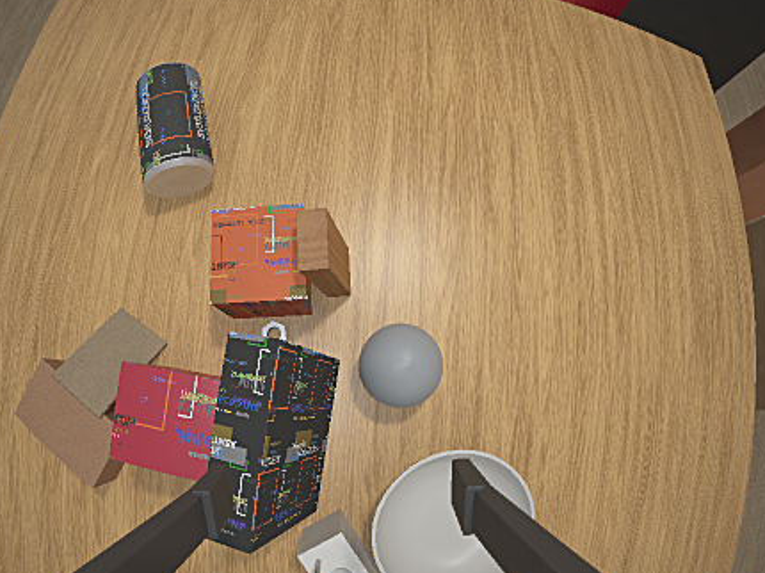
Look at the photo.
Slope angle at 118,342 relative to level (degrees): 32
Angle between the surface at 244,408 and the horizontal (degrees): 17
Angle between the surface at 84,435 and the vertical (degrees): 90
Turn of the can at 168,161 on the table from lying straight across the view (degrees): 74
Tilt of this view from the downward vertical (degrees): 14
